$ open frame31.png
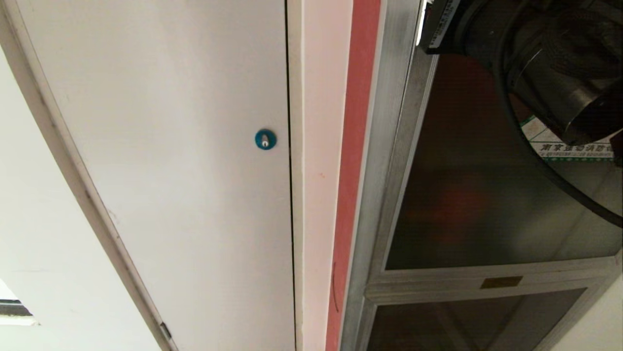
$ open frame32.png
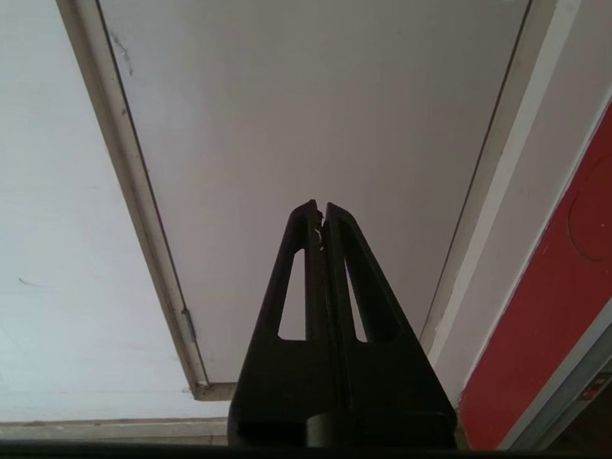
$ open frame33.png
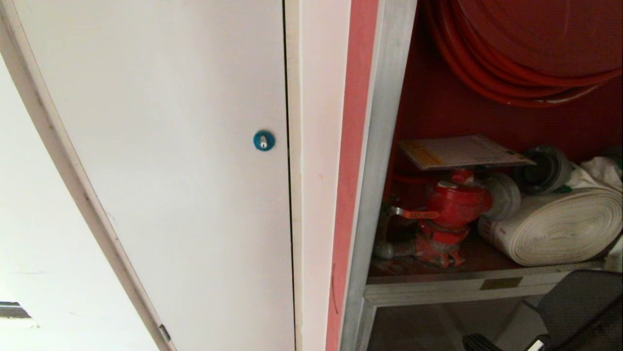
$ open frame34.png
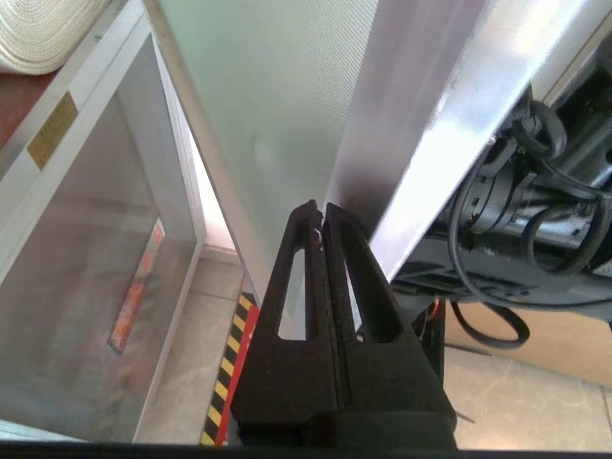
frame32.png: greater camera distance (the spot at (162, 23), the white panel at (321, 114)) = The white panel at (321, 114).
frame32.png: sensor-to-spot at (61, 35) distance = 0.448m.
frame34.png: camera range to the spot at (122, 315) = 0.735m.
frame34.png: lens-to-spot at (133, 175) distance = 0.679m.
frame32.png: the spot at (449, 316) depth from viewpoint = 0.829m.
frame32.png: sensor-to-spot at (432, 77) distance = 0.541m.
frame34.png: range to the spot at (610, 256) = 0.268m.
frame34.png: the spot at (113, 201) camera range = 0.616m.
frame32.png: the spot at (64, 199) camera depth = 0.588m.
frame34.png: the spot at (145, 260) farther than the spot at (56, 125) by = 0.358m.
